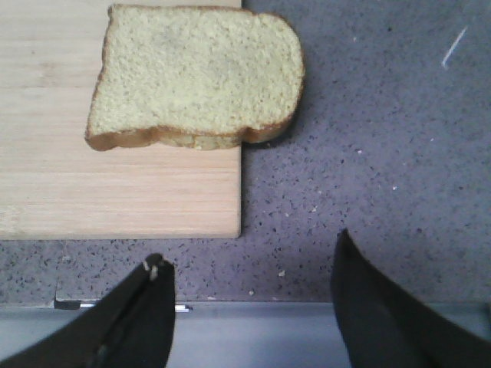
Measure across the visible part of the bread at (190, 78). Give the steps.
Physical size ~ 13.9 cm
Opposite edges: (99, 77), (302, 81)
Size in the image = sqrt((302 - 99)**2 + (81 - 77)**2) = 203 px
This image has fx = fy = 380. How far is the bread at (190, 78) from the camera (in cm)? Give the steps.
Distance from the camera = focal length * physical size / size in the image = 380 * 13.9 / 203 = 26.0 cm
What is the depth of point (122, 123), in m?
0.24
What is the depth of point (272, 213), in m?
0.26
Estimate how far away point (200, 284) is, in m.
0.24
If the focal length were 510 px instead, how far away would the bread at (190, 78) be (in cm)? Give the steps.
Distance from the camera = focal length * physical size / size in the image = 510 * 13.9 / 203 = 34.9 cm
